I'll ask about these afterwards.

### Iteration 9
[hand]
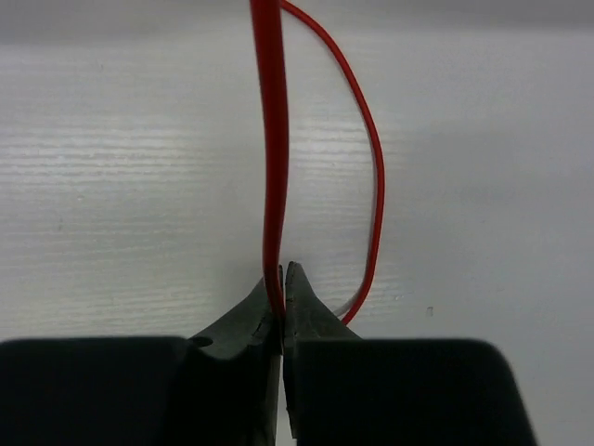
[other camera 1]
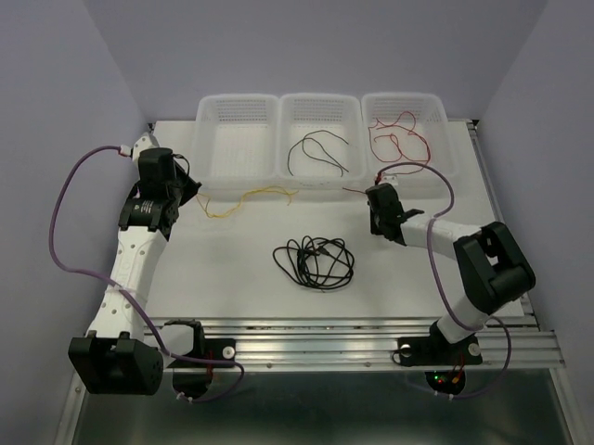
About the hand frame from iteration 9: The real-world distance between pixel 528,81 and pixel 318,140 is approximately 10.2 cm.
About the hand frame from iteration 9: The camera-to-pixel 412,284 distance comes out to 17.3 cm.

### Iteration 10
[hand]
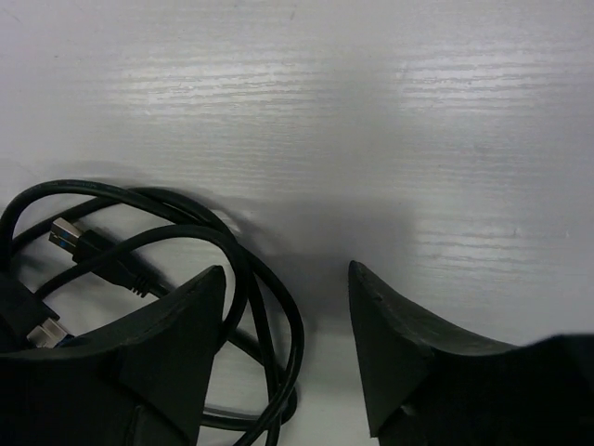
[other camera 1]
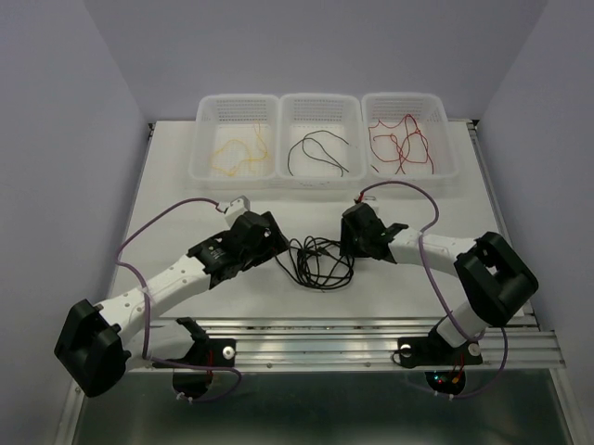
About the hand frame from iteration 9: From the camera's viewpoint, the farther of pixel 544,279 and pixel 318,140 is pixel 544,279.
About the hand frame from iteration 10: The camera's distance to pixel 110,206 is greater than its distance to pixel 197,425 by 5.0 cm.
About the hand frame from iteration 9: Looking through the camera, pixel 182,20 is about 14.4 cm away.
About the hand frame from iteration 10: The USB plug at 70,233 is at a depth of 15.6 cm.
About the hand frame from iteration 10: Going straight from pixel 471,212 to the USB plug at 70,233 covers 16.5 cm.
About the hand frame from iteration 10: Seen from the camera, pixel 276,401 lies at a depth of 16.2 cm.
